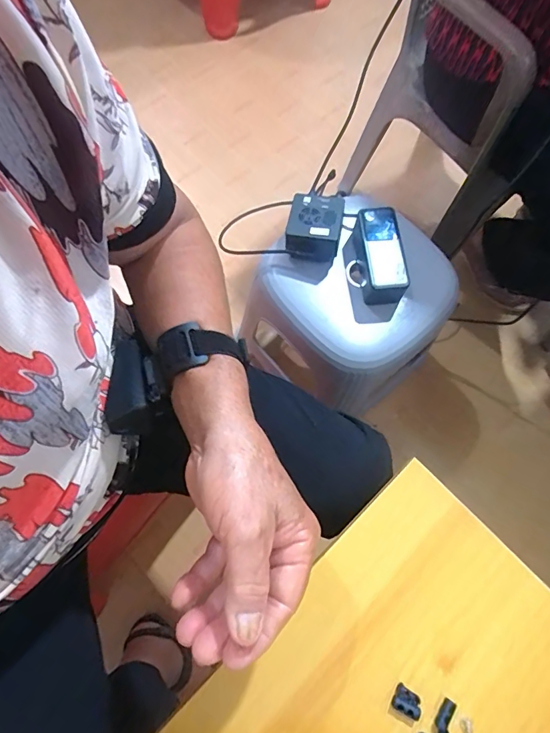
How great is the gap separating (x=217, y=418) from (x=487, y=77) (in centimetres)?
64.3

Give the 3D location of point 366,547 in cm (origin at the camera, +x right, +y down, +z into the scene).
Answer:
(6.8, 13.5, 31.8)

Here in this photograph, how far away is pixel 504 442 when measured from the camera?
857 mm

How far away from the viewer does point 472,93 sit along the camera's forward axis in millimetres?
632

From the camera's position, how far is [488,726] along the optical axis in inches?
11.09

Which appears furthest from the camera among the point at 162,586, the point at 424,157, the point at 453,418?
the point at 424,157

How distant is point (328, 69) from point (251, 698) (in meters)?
1.444

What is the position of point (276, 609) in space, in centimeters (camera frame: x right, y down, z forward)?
(0.1, 13.1, 23.0)

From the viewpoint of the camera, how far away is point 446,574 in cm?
31.4

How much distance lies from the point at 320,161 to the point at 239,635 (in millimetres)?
1071

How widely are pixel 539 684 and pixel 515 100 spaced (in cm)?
65.6

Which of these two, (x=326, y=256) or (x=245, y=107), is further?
(x=245, y=107)

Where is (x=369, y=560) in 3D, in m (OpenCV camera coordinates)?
(0.070, 0.144, 0.315)

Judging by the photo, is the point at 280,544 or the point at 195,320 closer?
the point at 280,544

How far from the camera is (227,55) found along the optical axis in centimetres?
112.3

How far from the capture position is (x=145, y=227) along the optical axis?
30.8 cm

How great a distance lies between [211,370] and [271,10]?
1.573 meters

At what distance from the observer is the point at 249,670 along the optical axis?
0.295m

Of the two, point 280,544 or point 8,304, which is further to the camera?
point 280,544

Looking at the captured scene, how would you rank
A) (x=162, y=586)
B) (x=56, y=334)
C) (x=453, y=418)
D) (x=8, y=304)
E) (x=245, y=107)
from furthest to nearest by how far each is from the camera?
(x=245, y=107) → (x=453, y=418) → (x=162, y=586) → (x=56, y=334) → (x=8, y=304)

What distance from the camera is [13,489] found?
9.35 inches

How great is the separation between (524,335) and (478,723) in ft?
2.767

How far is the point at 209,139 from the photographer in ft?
3.511
